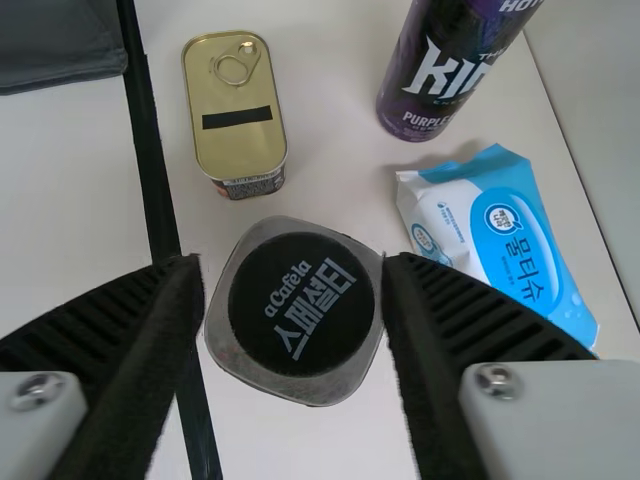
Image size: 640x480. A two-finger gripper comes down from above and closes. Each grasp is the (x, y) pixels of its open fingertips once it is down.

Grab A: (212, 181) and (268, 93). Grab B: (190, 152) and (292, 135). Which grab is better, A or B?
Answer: B

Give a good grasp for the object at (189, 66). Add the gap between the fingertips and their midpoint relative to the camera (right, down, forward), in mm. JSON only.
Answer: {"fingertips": [[182, 134], [294, 117]], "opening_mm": 79, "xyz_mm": [-57, -80, 274]}

